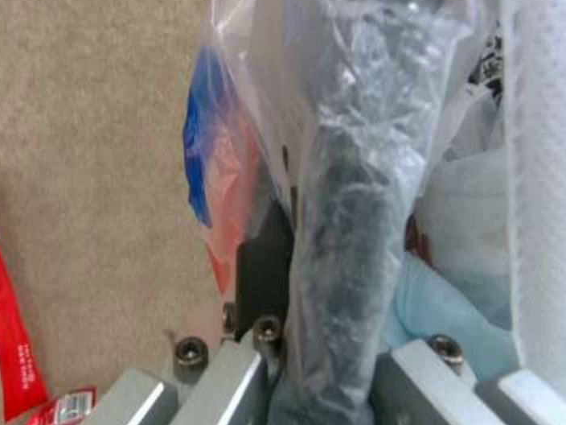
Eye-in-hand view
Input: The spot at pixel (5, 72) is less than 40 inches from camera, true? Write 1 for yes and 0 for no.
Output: 1
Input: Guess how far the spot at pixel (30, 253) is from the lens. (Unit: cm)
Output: Roughly 40.8 centimeters
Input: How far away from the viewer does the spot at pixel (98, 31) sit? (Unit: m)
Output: Roughly 0.475 meters
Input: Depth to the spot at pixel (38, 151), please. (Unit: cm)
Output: Roughly 43.0 centimeters
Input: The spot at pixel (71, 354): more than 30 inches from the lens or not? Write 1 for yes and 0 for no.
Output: 0
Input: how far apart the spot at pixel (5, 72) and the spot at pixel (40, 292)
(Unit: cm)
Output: Roughly 20.1 centimeters
